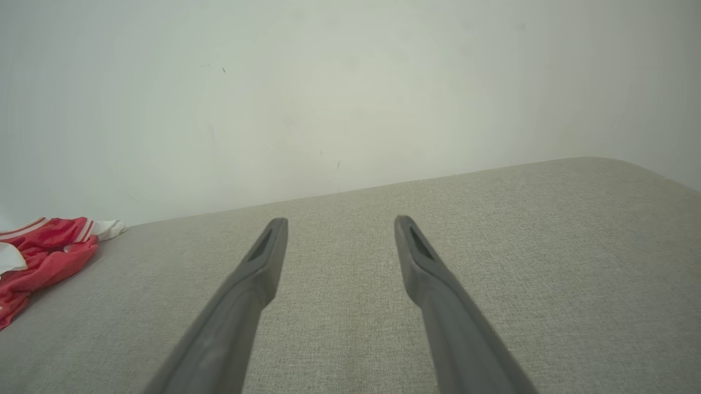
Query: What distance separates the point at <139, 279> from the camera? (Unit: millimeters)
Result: Roughly 344 millimeters.
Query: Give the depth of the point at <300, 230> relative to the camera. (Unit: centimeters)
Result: Roughly 37.3 centimeters.
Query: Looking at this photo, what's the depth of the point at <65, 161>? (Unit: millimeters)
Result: Roughly 681 millimeters.
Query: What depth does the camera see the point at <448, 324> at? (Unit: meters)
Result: Roughly 0.067 meters.
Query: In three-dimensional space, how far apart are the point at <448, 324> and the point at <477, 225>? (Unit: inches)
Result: Roughly 10.3 inches.
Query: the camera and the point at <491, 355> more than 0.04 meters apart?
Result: Yep.
